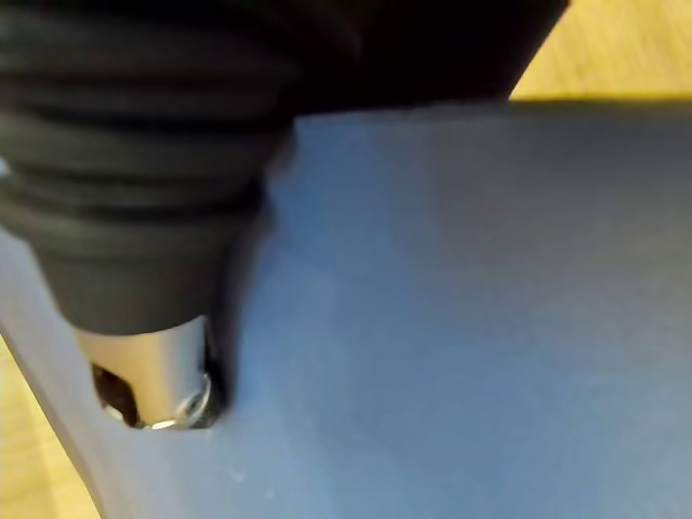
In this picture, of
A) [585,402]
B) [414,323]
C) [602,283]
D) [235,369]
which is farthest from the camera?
[235,369]

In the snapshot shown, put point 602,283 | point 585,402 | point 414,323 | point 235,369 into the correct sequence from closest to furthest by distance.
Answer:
point 602,283, point 585,402, point 414,323, point 235,369

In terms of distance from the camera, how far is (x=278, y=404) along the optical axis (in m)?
0.126

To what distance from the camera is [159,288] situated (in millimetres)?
100

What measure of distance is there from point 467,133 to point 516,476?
0.096 m

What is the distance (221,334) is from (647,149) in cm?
12.3

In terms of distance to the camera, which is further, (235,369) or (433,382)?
(235,369)

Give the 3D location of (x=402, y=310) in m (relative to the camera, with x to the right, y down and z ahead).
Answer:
(0.020, 0.012, 0.101)

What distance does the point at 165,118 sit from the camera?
0.208 ft

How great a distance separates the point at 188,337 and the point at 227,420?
4.9 cm

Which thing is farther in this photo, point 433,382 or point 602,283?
point 433,382

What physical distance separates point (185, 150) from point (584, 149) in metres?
0.084

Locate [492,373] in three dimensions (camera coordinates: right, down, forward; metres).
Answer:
(0.043, 0.029, 0.090)

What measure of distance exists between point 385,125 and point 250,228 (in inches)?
1.92

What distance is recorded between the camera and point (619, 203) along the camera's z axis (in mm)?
50

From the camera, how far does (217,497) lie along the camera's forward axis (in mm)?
167

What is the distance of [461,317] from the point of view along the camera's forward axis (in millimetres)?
91

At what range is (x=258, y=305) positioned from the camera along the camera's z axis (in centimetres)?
11.3

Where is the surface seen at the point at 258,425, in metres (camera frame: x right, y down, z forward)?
(-0.030, 0.060, 0.127)

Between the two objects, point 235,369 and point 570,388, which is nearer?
point 570,388

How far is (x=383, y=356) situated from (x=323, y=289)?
0.033m

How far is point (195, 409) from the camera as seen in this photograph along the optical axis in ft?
0.399

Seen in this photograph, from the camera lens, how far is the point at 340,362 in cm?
12.9
